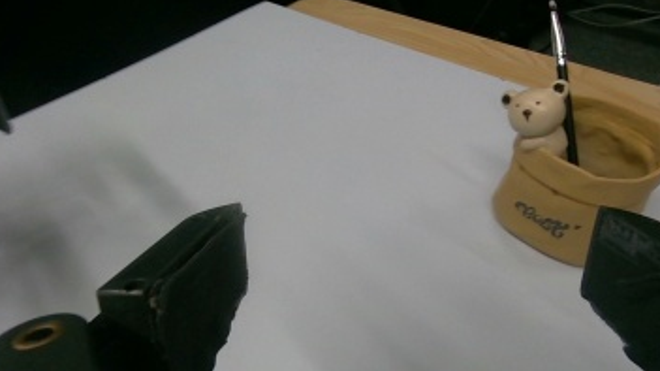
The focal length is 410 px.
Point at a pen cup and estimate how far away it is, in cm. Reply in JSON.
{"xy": [551, 193], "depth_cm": 22.1}
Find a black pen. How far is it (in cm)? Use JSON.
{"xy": [568, 106], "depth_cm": 21.7}
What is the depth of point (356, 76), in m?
0.435
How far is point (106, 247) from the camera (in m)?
0.310
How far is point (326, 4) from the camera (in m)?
0.618
